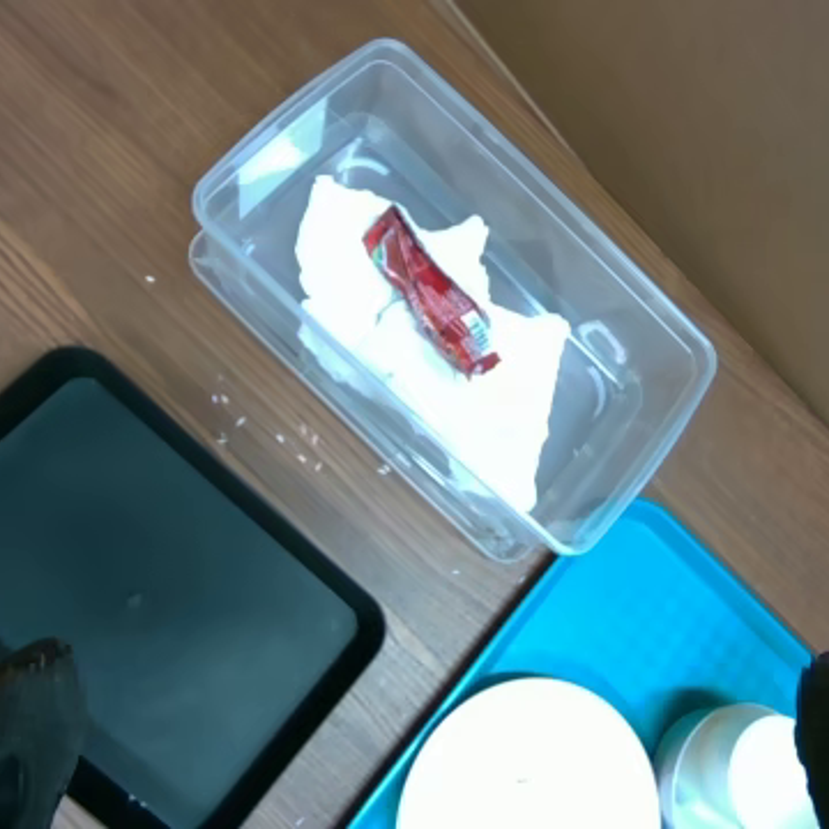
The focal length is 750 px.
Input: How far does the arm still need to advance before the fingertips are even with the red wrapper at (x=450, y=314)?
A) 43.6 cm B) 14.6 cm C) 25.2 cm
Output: A
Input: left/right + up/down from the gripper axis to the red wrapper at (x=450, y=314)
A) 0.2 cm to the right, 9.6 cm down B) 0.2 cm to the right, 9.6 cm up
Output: A
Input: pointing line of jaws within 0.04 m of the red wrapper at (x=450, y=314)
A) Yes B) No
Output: B
